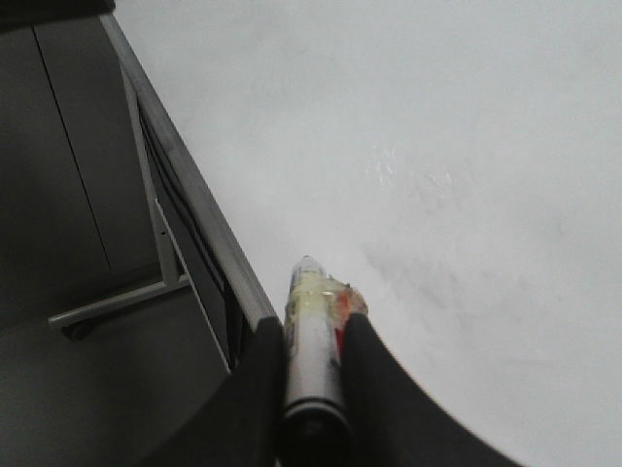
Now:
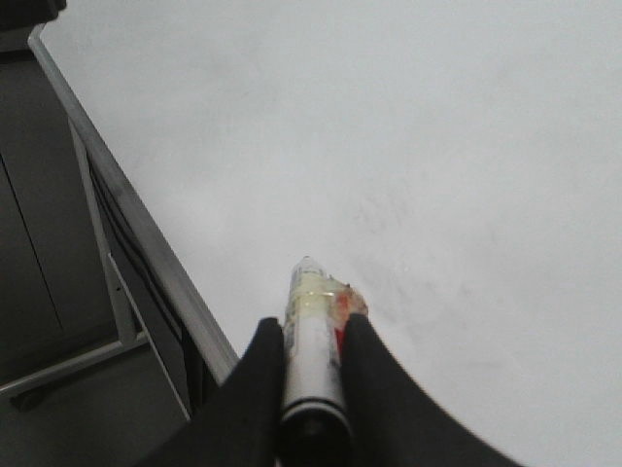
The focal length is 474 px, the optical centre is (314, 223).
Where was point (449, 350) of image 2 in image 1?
[498, 338]
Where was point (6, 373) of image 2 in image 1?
[58, 303]
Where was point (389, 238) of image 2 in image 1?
[443, 217]
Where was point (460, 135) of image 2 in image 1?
[531, 112]
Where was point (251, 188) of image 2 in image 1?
[301, 152]
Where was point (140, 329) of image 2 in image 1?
[183, 272]
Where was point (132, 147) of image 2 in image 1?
[183, 100]
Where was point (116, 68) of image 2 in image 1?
[169, 16]
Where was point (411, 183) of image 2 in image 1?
[472, 160]
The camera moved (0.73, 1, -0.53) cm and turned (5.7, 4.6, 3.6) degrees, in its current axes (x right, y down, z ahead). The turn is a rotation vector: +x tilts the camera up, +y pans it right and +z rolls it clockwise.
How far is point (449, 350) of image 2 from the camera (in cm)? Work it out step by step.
Same point in image 1: (498, 338)
Lens distortion: small
Corrected for the turn = (498, 338) rotated by (-5.7, -4.6, -3.6) degrees = (468, 375)
Parallax in y = 375 - 350 = 25 px
Pixels from centre = 375 - 223 = 152 px
Depth = (focal length * move down - pixels from centre * move ahead) / parallax = (474 * 1 - 152 * (-0.53)) / 25 = (474 - (-80.56)) / 25 = 554.56 / 25 = 22.2 cm
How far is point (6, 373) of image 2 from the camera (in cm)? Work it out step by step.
Same point in image 1: (58, 303)
Lens distortion: small
Corrected for the turn = (58, 303) rotated by (-5.7, -4.6, -3.6) degrees = (7, 376)
Parallax in y = 376 - 373 = 3 px, too small to triangulate
Estimated depth ~ 113.1 cm
